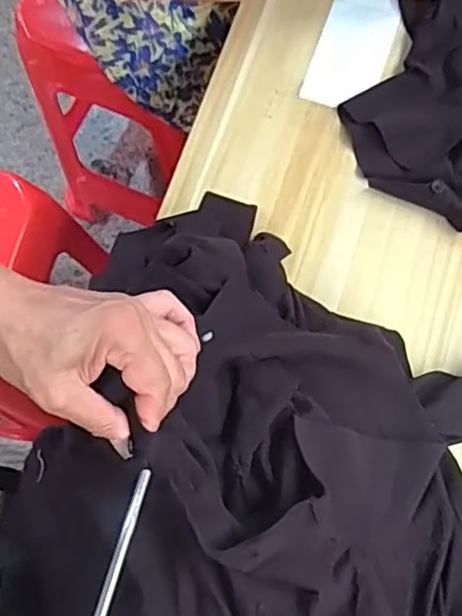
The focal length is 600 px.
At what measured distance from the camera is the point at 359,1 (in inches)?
27.15

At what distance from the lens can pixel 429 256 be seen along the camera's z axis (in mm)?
595

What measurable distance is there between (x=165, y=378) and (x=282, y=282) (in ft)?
0.74

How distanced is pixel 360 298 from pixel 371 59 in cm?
26.9

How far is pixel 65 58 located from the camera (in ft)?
3.35

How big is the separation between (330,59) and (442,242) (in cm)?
23.3

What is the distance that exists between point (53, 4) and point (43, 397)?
0.88 m

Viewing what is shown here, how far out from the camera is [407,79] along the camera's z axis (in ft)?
2.12

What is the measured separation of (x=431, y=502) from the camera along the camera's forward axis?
0.46m

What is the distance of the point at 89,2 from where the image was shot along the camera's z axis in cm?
78.9

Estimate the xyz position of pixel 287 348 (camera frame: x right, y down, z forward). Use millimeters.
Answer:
(45, 34, 447)

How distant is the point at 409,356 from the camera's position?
0.55 metres

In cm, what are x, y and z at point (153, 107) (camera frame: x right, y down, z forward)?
(-10.2, -27.4, 90.8)

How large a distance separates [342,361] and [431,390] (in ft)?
0.36

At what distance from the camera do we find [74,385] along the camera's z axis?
33.2cm

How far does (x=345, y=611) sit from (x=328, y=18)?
0.60m

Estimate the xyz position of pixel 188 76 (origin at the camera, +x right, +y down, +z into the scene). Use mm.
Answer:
(-50, -296, 847)

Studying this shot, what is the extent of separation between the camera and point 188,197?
0.63m
